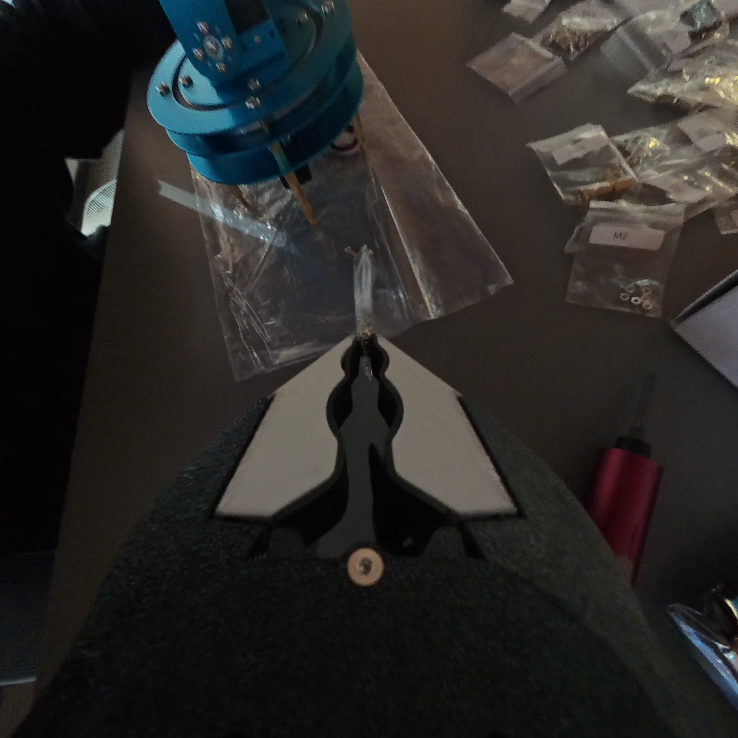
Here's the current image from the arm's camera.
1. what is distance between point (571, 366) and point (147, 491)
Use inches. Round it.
9 inches
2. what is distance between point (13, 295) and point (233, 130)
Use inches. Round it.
10 inches
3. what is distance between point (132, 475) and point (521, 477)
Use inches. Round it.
9 inches
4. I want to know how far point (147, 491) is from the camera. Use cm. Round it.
18 centimetres
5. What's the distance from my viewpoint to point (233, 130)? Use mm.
150 millimetres
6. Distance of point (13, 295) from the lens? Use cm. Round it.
26 centimetres
